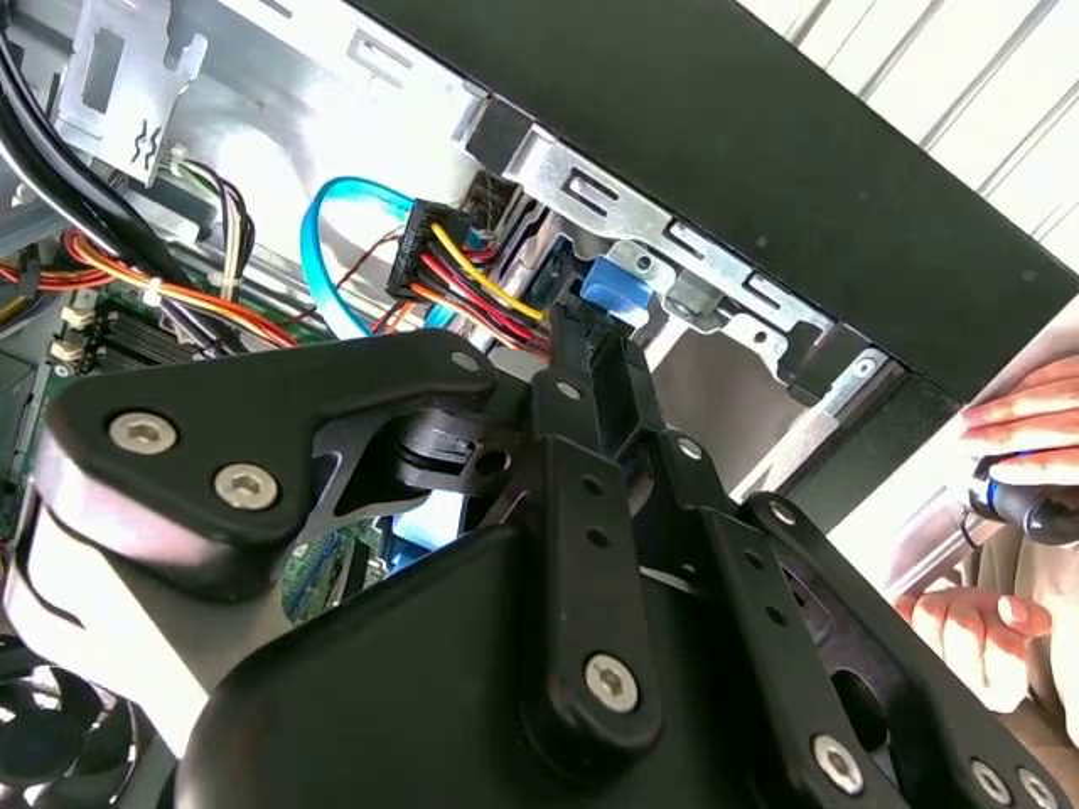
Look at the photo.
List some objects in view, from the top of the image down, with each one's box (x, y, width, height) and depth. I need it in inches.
- black power connector: [386, 199, 84, 101], 6.2 in
- green circuit board: [99, 278, 228, 66], 11.9 in
- green circuit board: [0, 287, 381, 335], 15.3 in
- black cooling fan: [0, 635, 135, 174], 12.7 in

